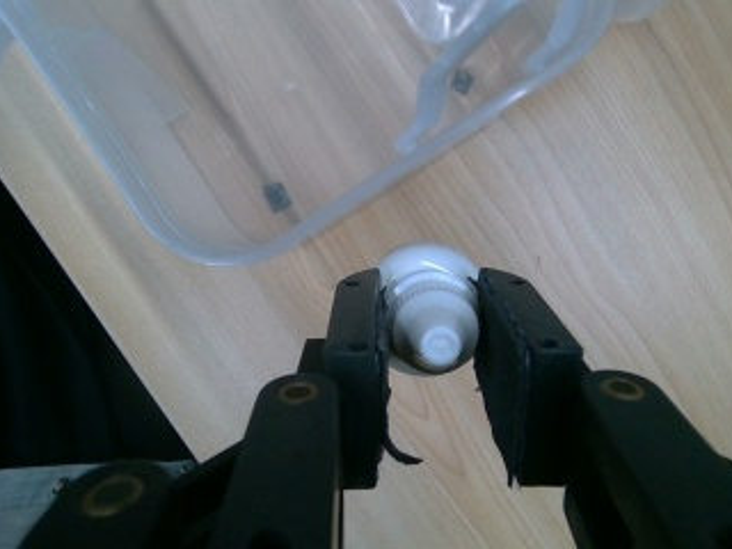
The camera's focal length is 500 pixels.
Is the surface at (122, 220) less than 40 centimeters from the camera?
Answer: yes
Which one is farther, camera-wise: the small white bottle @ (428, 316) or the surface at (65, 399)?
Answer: surface at (65, 399)
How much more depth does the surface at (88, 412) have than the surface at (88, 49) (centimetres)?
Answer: 5.7
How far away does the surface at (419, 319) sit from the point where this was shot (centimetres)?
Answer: 9.3
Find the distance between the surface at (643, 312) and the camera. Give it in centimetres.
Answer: 27.8
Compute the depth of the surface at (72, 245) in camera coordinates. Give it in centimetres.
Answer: 27.2
